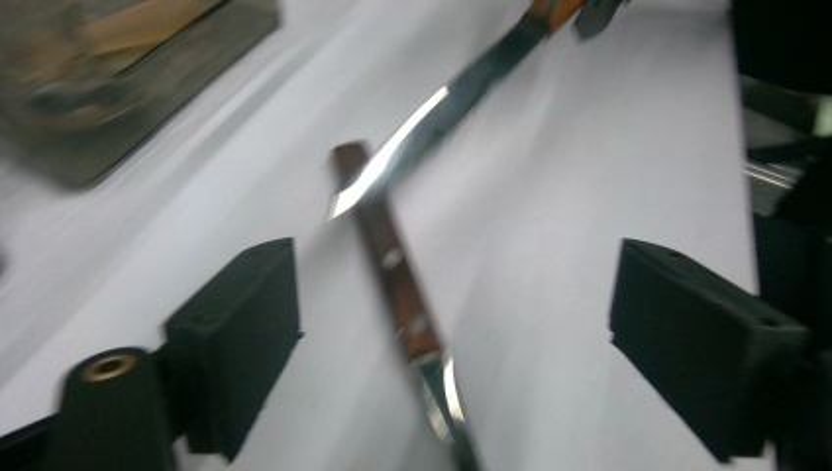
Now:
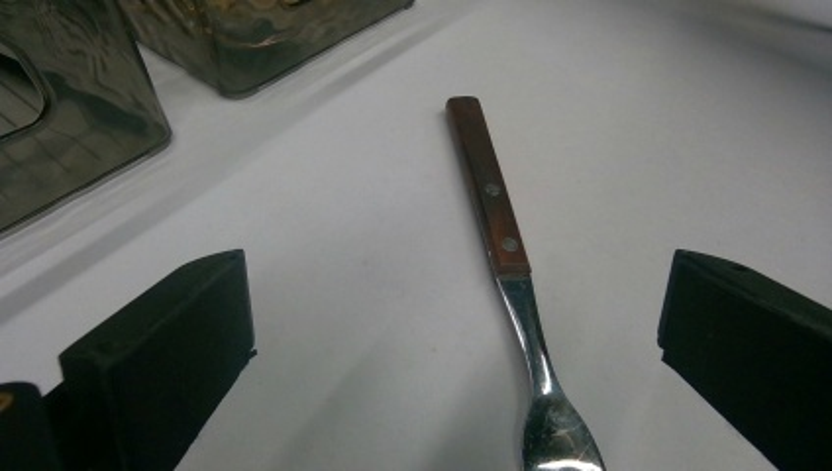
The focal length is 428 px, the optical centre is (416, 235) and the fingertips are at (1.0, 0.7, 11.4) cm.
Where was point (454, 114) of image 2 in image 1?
[341, 165]
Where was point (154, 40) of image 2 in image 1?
out of view
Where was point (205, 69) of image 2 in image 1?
[35, 162]
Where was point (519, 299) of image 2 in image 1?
[435, 384]
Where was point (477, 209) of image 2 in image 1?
[381, 281]
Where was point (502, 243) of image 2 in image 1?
[412, 323]
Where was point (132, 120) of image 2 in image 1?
out of view
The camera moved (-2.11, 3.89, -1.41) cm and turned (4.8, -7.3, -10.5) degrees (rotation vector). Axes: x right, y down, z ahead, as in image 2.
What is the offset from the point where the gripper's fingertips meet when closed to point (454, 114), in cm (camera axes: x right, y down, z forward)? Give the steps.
Match in image 1: (341, 165)
Lens distortion: small
Corrected for the turn = (341, 165) rotated by (-4.8, 7.3, 10.5) degrees = (407, 195)
Disparity in y = 195 − 114 = 81 px
Pixels from centre = 195 − 235 = -40 px
Depth = (focal length × move down − pixels from centre × move ahead) / disparity = (428 × 3.89 − (-40) × (-1.41)) / 81 = (1664.92 − 56.4) / 81 = 1608.52 / 81 = 19.9 cm
Right of the camera = (x − centre x) × depth / focal length = (454 − 416) × 19.9 / 428 = 1.8 cm
Down from the camera = (y − centre y) × depth / focal length = (114 − 235) × 19.9 / 428 = -5.6 cm
Offset = (right, down, depth) − fingertips = (1.8, -5.6, 19.9) − (1.0, 0.7, 11.4) = (0.8, -6.3, 8.5) cm
Between the fingers? no
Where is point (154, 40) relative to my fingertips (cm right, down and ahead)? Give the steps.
Match in image 1: out of view, so can't triangulate
Depth ≈ 20.4 cm
Right of the camera ≈ -12.7 cm
Down from the camera ≈ -9.4 cm
Offset = (right, down, depth) − fingertips = (-12.7, -9.4, 20.4) − (1.0, 0.7, 11.4) = (-13.7, -10.1, 9.0) cm
Between the fingers? no
